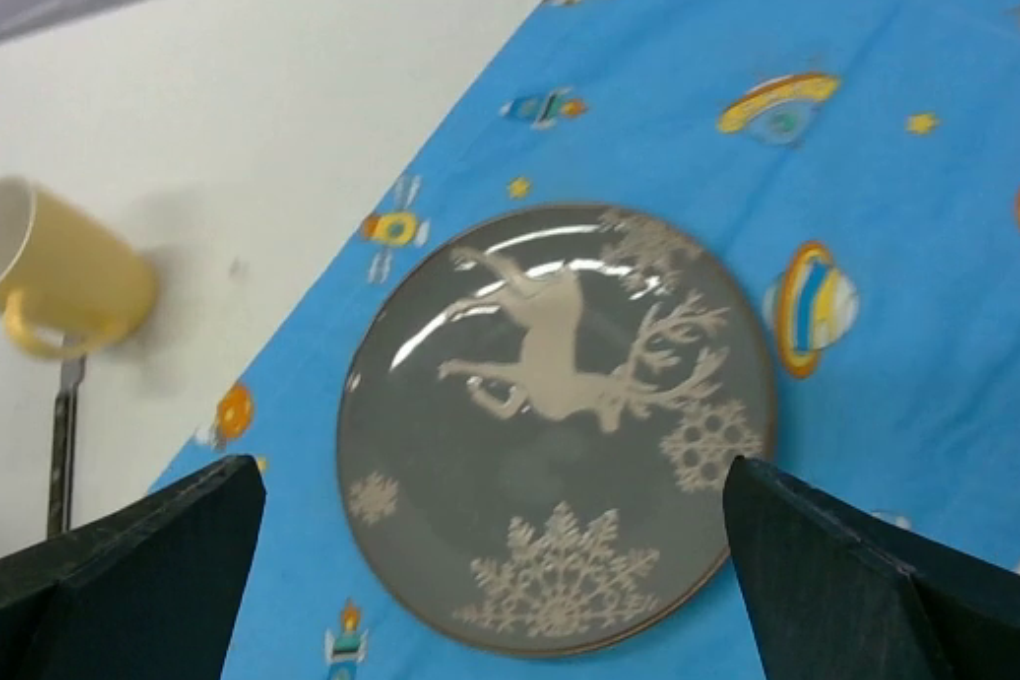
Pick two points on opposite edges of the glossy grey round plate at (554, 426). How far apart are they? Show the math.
True size: about 21.2 cm
Edge pixels: (455, 637), (650, 215)
Apparent size = sqrt((650 - 455)^2 + (637 - 215)^2) = 465 px
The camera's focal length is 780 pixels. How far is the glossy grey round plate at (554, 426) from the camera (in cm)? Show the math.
Depth = focal length * true size / apparent size = 780 * 21.2 / 465 = 35.6 cm
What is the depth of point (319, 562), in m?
0.40
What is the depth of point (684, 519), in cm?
32.1
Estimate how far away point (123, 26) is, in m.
0.64
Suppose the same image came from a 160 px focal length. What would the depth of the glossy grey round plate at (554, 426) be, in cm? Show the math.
Depth = focal length * true size / apparent size = 160 * 21.2 / 465 = 7.3 cm
